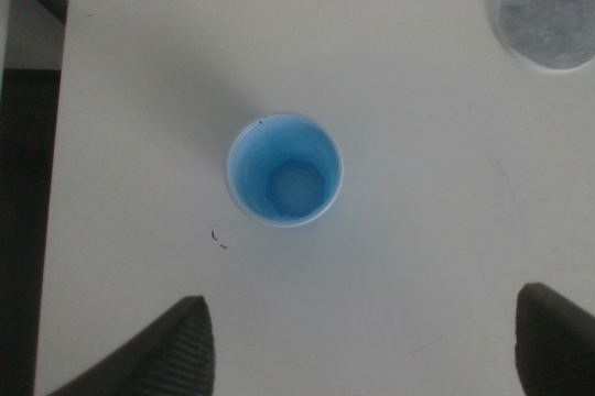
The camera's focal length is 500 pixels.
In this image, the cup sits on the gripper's left.
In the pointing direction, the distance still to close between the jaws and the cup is 26.5 cm.
